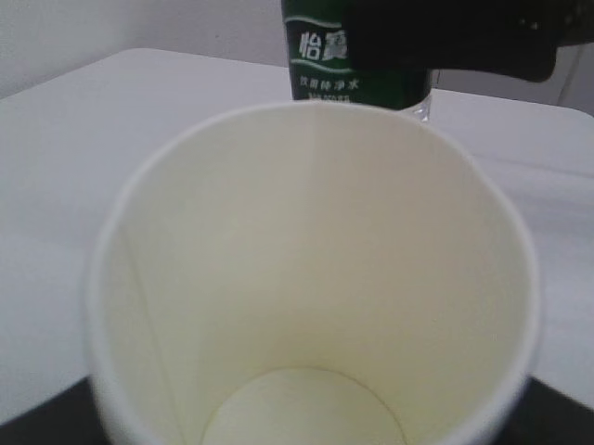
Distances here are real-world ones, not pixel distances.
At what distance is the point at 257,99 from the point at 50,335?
0.339m

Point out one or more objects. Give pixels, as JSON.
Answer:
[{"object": "label", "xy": [326, 55]}]

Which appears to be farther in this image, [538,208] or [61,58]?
[61,58]

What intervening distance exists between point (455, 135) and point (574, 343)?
242mm

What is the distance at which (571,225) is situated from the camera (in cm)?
31.5

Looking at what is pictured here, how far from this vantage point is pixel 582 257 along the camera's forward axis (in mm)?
288

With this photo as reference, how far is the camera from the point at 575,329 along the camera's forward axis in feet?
0.781

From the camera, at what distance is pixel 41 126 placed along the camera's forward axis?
413mm

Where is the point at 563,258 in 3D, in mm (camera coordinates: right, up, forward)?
(165, -32, 285)

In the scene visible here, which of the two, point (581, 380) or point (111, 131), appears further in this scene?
point (111, 131)

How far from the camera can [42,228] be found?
0.288 meters

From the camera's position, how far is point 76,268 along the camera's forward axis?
0.260m

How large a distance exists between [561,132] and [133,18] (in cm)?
54.4

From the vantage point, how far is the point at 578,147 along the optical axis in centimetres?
42.7

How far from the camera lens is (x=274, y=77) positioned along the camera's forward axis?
1.840 feet

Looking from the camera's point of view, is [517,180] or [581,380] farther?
[517,180]

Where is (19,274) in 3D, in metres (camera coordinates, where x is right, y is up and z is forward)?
(-0.151, -0.037, 0.251)

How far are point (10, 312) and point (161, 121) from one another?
0.244 metres
